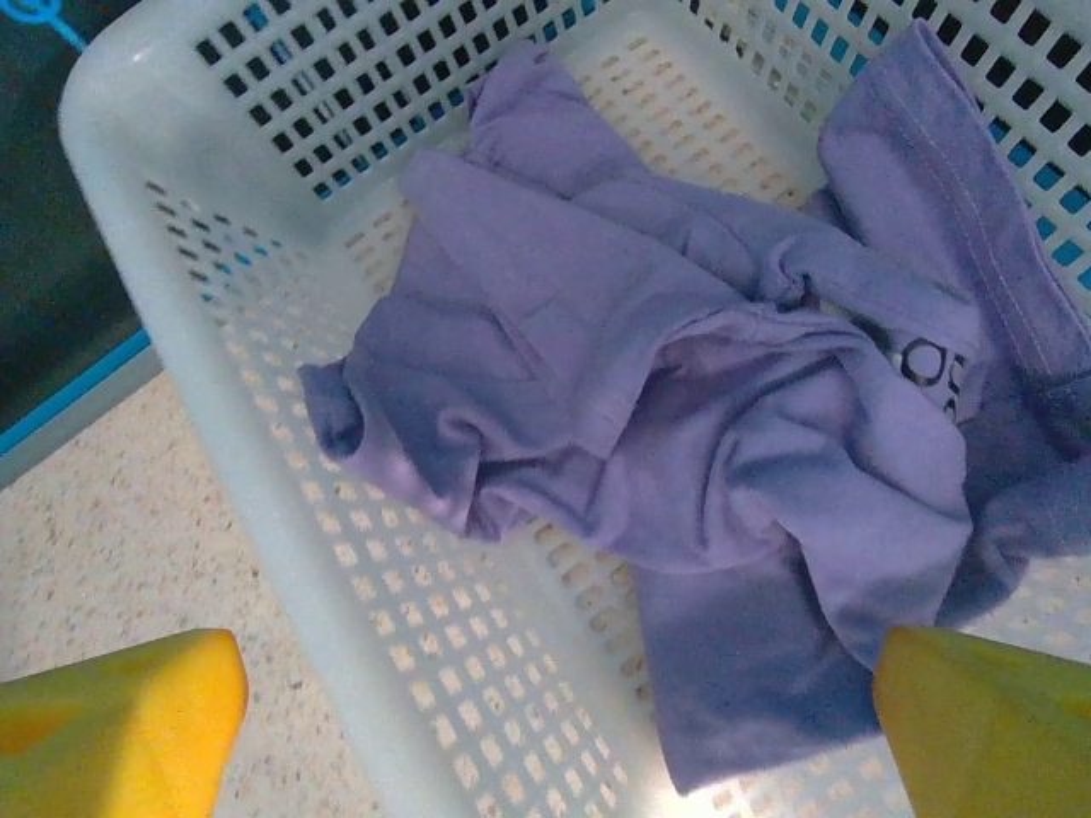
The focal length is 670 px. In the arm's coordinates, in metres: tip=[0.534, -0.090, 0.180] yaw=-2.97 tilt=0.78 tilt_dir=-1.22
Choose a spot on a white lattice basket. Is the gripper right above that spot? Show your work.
White lattice basket: pixel (241, 132)
Where the gripper would land: (632, 640)
Gap right in the image ≈ -0.132 m
Gap up in the image ≈ 0.181 m
Image right, in the arm's axes = (cos(yaw), sin(yaw)) = (cos(-2.97), sin(-2.97)) = (-0.985, -0.171)
Image up, in the arm's axes = (-sin(yaw), cos(yaw)) = (0.171, -0.985)
Move = gap right × image right + gap up × image up = -0.132 × (-0.985, -0.171) + 0.181 × (0.171, -0.985) = (0.161, -0.156) m
Target = tip + move = (0.534, -0.090) + (0.161, -0.156) = (0.695, -0.246) m
Distance to move = √(0.161² + (-0.156)²) = 0.224 m
Lined up (within 0.02 m)? 0.224 ≥ 0.02, so no
